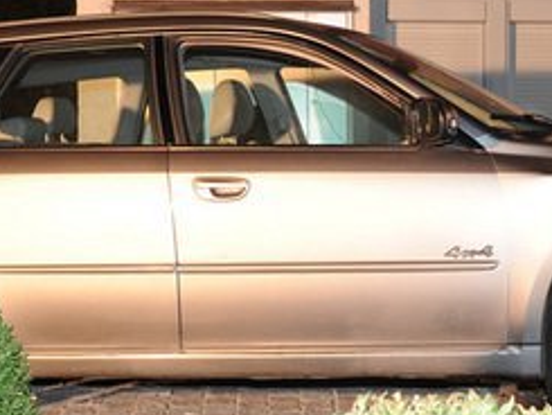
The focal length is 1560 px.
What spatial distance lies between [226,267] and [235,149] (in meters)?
0.53

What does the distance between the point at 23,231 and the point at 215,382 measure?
1.16 m

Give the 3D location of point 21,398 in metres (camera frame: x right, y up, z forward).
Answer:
(-0.68, -0.51, 4.24)

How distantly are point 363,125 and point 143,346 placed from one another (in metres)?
1.69

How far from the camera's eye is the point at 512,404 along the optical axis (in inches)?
99.0

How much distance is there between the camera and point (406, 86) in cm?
695

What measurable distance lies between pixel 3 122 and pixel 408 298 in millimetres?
2127

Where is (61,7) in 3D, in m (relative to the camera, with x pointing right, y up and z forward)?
(-3.04, 2.84, 22.72)

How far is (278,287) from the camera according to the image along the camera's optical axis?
22.5 feet

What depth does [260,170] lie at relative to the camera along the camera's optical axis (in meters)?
6.93

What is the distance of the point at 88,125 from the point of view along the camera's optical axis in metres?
7.39

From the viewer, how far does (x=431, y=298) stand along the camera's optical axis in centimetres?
679

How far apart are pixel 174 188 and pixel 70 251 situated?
0.55 m

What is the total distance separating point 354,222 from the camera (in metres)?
6.81

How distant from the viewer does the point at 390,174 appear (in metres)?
6.84

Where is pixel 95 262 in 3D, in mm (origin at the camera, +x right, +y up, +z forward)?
(-800, -248, 7030)

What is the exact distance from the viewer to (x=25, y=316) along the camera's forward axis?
709 cm

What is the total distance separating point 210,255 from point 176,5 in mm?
7391
